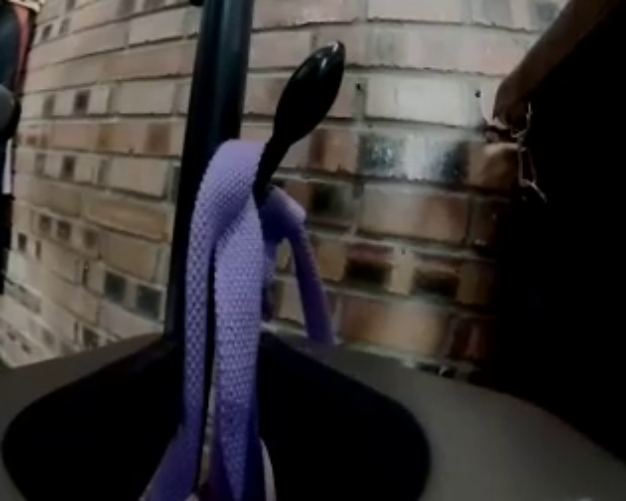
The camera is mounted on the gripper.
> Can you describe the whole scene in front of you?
I see a purple woven strap hanging over a black hook with a rounded tip, beside a dark upright pole. Behind it is a brick wall in mixed light and brown tones. On the right there is something very dark, with a small metal chain or clip near it.
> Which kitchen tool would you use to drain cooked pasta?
A colander.
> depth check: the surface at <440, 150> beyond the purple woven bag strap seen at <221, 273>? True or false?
true
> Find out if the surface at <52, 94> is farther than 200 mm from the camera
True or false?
true
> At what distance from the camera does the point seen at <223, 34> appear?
102 mm
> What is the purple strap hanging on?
The purple strap is hanging on a black hook.
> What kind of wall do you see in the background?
It is a brick wall with a mix of pale, brown and dark bricks.
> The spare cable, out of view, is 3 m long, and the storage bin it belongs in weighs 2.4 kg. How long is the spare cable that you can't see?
The spare cable is 3 m long.
